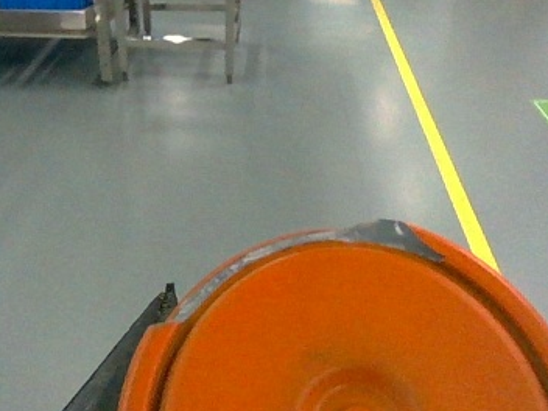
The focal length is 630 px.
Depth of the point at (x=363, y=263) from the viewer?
Roughly 0.069 m
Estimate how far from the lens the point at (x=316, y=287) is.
Roughly 0.069 m
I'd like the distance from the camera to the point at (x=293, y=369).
Roughly 0.066 m
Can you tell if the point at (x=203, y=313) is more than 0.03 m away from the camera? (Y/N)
Y
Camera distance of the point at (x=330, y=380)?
Roughly 0.066 m
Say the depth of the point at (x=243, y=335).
Roughly 0.069 m
